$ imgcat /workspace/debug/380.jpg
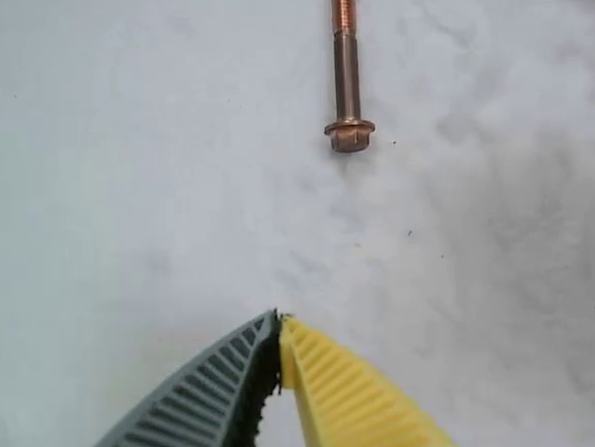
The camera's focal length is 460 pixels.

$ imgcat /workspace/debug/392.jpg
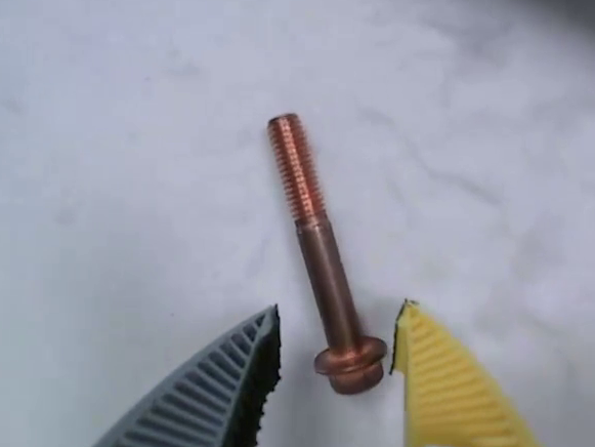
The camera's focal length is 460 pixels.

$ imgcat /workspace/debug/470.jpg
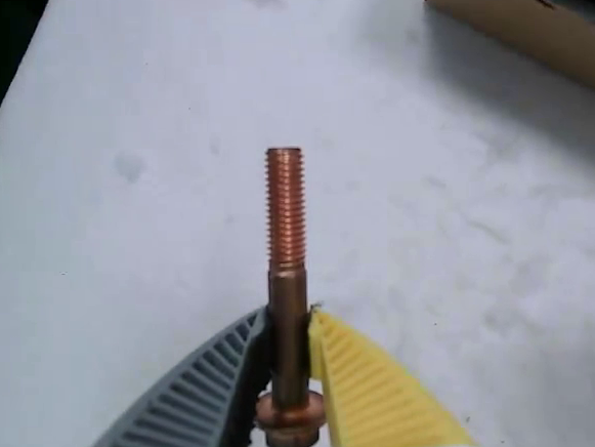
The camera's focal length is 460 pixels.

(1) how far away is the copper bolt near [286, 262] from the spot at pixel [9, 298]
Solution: Roughly 24.1 centimeters
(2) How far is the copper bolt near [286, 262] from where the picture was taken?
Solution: Roughly 11.3 centimeters
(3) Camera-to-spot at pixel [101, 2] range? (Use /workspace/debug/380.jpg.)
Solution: Roughly 23.7 centimeters
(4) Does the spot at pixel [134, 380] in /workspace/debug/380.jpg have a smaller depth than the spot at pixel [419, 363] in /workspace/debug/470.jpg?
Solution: Nope
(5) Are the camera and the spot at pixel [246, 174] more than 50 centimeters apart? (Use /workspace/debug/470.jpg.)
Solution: Nope
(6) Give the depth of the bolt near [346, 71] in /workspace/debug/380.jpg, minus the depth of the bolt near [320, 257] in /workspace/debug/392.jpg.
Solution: 6.4 centimeters
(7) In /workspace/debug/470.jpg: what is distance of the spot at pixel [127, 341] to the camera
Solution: Roughly 25.4 centimeters
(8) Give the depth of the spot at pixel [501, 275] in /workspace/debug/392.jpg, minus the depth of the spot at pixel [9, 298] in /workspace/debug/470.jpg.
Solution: -15.4 centimeters
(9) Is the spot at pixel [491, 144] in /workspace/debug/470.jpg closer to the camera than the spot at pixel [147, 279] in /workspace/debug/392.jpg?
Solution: Nope
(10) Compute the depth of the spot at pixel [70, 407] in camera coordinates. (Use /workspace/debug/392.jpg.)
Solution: Roughly 16.6 centimeters
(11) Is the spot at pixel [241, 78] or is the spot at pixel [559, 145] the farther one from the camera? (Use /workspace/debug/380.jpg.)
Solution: The spot at pixel [241, 78]
